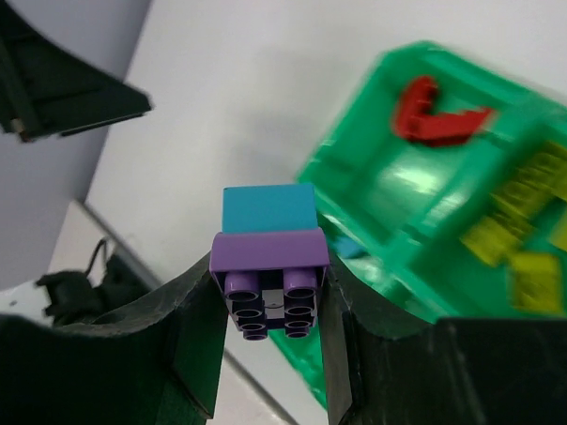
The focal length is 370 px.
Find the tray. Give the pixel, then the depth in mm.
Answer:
(393, 183), 381 mm

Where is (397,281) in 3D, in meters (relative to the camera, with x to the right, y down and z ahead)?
(0.092, 0.056, 0.298)

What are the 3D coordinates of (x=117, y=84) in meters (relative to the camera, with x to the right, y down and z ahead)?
(-0.123, -0.095, 0.272)

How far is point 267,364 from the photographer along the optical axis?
0.47 metres

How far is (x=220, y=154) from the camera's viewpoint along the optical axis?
0.54 metres

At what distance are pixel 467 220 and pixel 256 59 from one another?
35.5 centimetres

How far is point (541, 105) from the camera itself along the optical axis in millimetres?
276

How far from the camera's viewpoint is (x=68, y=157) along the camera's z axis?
733 millimetres

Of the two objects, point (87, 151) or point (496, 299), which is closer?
point (496, 299)

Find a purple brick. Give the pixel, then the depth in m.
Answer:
(269, 254), 0.109 m

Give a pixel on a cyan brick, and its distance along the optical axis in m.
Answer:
[268,208], 0.128 m

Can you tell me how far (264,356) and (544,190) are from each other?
14.02 inches

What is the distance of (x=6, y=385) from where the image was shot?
36 mm

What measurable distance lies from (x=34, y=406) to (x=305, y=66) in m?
0.47

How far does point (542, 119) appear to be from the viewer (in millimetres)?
263

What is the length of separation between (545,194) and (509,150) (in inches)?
2.39

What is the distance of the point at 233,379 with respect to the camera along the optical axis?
1.612 ft

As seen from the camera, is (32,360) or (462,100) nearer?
(32,360)

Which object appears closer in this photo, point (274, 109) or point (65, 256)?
point (274, 109)

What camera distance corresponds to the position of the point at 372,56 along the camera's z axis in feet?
1.34
